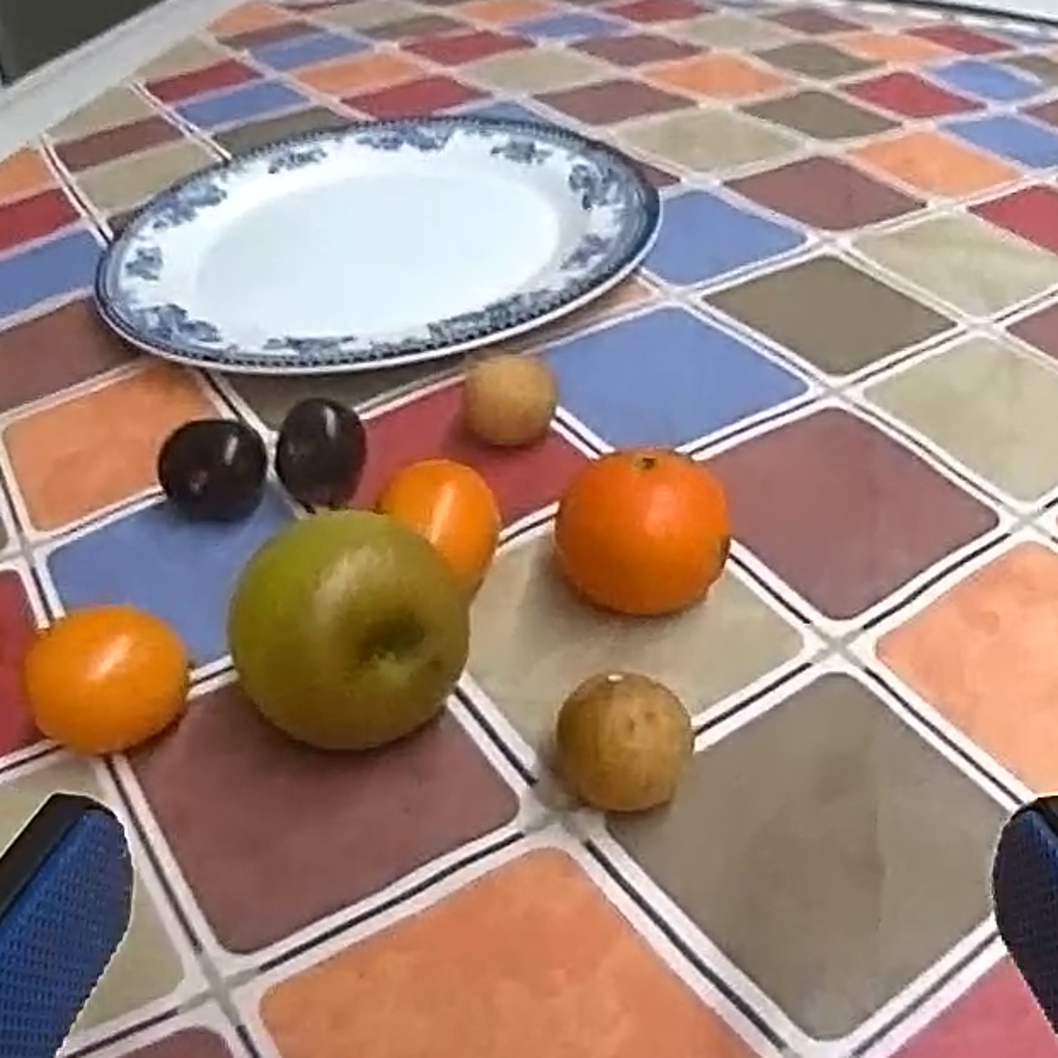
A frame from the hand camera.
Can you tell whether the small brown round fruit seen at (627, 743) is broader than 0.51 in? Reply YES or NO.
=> YES.
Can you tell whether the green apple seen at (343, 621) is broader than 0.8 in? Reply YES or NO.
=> YES.
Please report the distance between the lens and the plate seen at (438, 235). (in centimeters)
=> 39.9
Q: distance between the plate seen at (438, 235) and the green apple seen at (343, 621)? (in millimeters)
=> 240
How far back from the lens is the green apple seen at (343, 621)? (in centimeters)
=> 19.4
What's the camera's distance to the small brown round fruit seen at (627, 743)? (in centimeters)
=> 19.0
